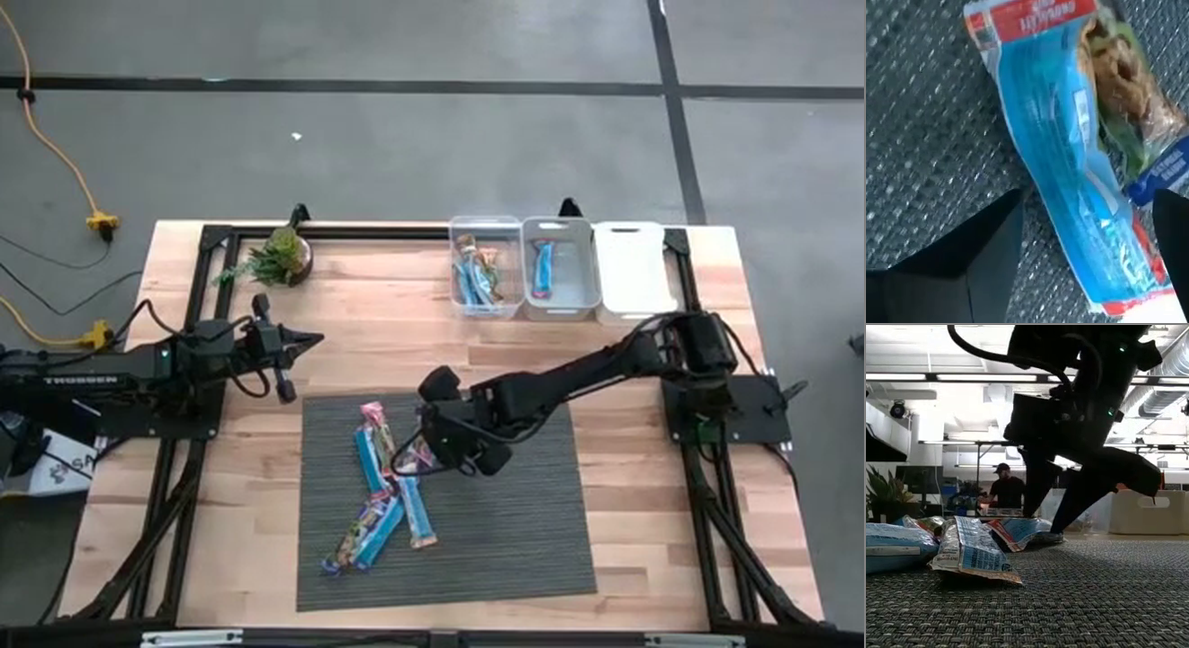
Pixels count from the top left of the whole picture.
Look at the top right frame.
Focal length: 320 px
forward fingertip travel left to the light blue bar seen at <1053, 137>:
0.5 centimeters
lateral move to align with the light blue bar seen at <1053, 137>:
left by 1.2 centimeters
